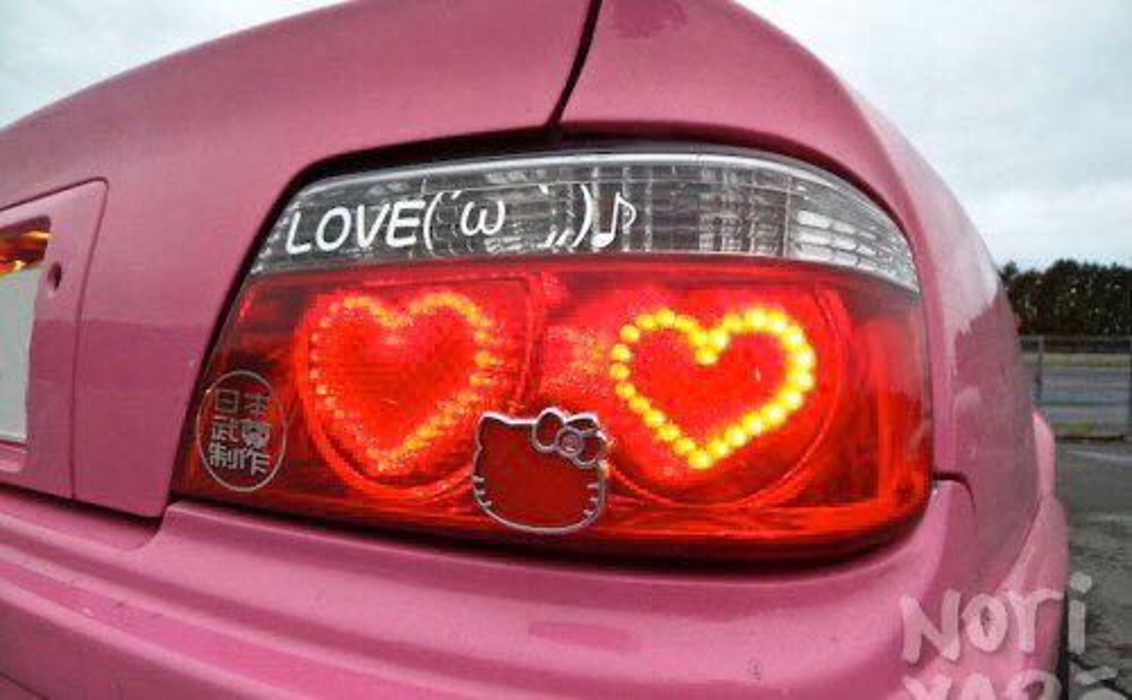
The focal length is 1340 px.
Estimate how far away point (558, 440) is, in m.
0.694
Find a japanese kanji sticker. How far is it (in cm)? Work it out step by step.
Pixel: (241, 431)
Edge pixels: (238, 372), (245, 490)
Size in the image = sqrt((245 - 238)^2 + (490 - 372)^2) = 118 px
Physical size ≈ 7.1 cm
Distance from the camera = focal length * physical size / size in the image = 1340 * 7.1 / 118 = 80.6 cm
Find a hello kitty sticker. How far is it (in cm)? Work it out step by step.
Pixel: (539, 472)
Edge pixels: (474, 463), (605, 479)
Size in the image = sqrt((605 - 474)^2 + (479 - 463)^2) = 132 px
Physical size ≈ 6.9 cm
Distance from the camera = focal length * physical size / size in the image = 1340 * 6.9 / 132 = 70.0 cm
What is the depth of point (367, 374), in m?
0.751
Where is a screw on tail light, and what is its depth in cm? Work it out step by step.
Pixel: (596, 331)
Edge pixels: (223, 345), (922, 365)
Size in the image = sqrt((922 - 223)^2 + (365 - 345)^2) = 699 px
Physical size ≈ 37.3 cm
Distance from the camera = focal length * physical size / size in the image = 1340 * 37.3 / 699 = 71.5 cm
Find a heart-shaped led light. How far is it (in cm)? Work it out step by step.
Pixel: (401, 379)
Edge pixels: (306, 408), (512, 345)
Size in the image = sqrt((512 - 306)^2 + (408 - 345)^2) = 215 px
Physical size ≈ 12.0 cm
Distance from the camera = focal length * physical size / size in the image = 1340 * 12.0 / 215 = 74.8 cm
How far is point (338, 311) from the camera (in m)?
0.766
